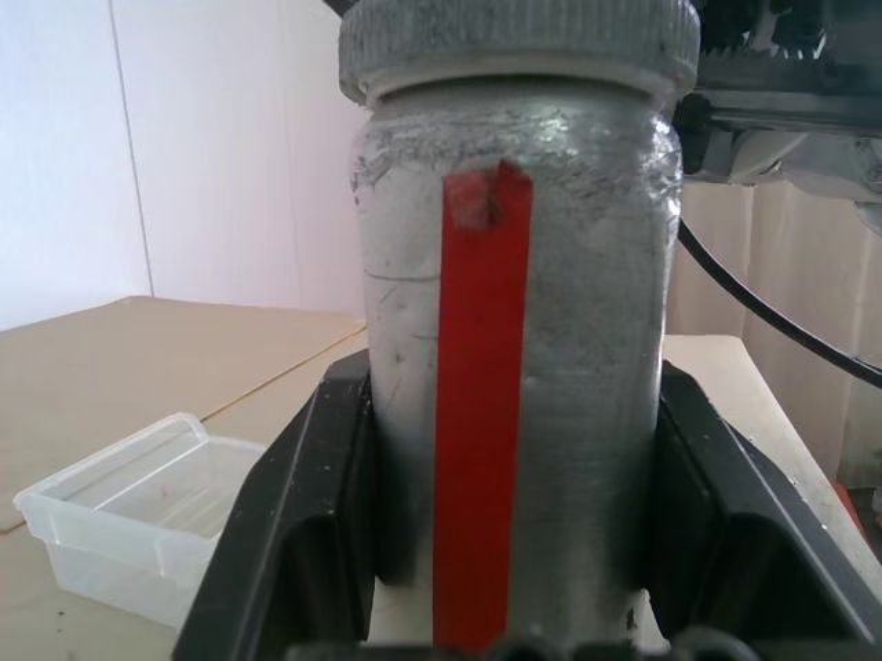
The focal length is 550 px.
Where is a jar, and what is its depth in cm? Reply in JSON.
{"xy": [514, 372], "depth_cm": 6.0}
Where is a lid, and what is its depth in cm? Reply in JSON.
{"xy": [520, 46], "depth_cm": 5.5}
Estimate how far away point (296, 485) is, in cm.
6.1
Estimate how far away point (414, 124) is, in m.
0.061
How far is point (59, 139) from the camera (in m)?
0.666
